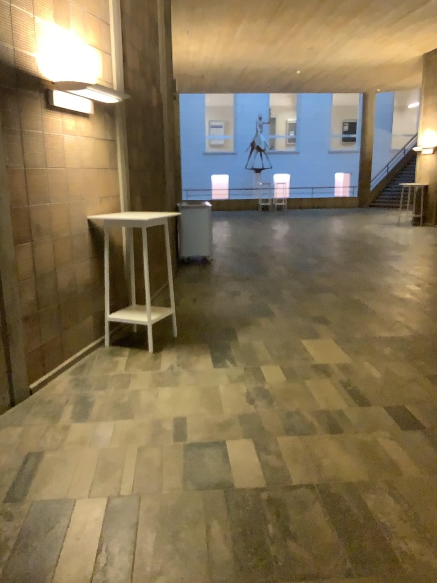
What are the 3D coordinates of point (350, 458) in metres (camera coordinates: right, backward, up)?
(0.72, -2.65, -0.93)

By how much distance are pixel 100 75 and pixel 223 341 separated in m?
2.58

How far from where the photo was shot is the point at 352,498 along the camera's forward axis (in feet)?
7.60

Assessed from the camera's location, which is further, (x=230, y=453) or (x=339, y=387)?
(x=339, y=387)

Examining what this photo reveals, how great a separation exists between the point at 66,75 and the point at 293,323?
3.01 metres

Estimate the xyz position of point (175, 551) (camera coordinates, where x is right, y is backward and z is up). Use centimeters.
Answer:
(-17, -202, -109)

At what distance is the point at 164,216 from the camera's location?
4352 millimetres

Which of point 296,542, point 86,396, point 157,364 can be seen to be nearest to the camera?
point 296,542

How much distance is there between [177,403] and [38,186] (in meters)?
1.78

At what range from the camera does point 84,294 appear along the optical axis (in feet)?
13.6

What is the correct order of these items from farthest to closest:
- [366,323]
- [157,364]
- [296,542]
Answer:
[366,323]
[157,364]
[296,542]

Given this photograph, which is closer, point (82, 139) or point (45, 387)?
point (45, 387)

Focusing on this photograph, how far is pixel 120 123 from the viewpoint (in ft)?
15.3

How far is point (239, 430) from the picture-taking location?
2945mm

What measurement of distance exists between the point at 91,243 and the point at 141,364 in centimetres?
114

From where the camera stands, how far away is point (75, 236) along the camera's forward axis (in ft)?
13.0

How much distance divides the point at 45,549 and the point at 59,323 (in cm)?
199

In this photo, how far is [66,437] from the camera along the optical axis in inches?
114

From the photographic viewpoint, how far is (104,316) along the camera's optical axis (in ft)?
14.4

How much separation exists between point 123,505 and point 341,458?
117 cm

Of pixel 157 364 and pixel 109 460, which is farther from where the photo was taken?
pixel 157 364

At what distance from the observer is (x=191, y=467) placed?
8.48 ft

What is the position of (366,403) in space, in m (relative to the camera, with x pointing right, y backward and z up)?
(0.99, -3.26, -0.78)
